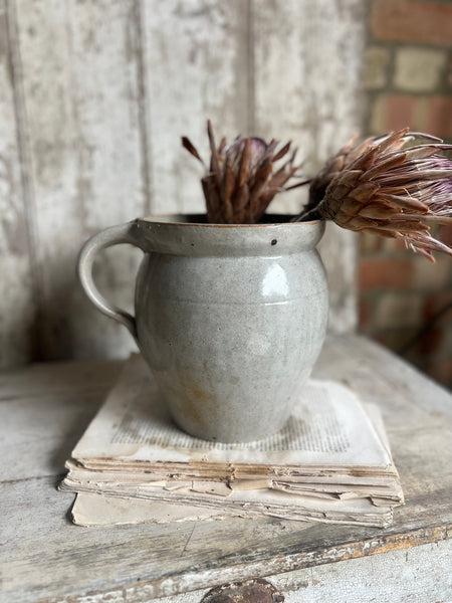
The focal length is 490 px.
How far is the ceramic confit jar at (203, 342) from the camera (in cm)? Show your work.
Endpoints: (82, 288), (328, 288)
Actual size ≈ 23.6 cm
Size in pixels = 328 - 82 = 246 px
Distance from the camera = focal length · actual size / size in pixels = 490 · 23.6 / 246 = 47.0 cm
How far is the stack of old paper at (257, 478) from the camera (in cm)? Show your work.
Endpoints: (59, 487), (402, 489)
Actual size ≈ 31.8 cm
Size in pixels = √((402 - 59)² + (489 - 487)²) = 343 px
Distance from the camera = focal length · actual size / size in pixels = 490 · 31.8 / 343 = 45.4 cm
